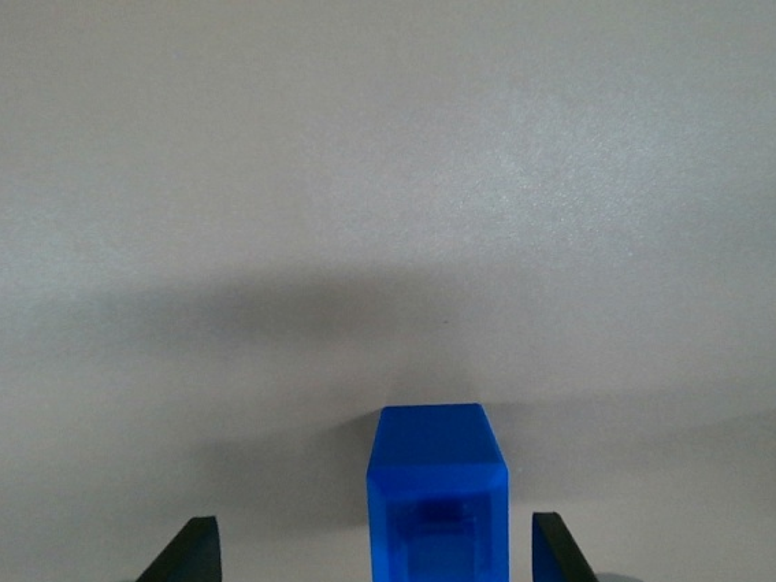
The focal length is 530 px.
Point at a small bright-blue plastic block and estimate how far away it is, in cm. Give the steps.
Location: (437, 479)
Endpoints: (368, 501), (507, 499)
Apparent size = √((507 - 368)² + (501 - 499)²) = 139 px
True size ≈ 4.5 cm
Depth = focal length · true size / apparent size = 530 · 4.5 / 139 = 17.2 cm
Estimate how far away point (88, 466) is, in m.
0.244
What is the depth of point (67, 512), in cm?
24.8
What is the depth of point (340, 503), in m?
0.246
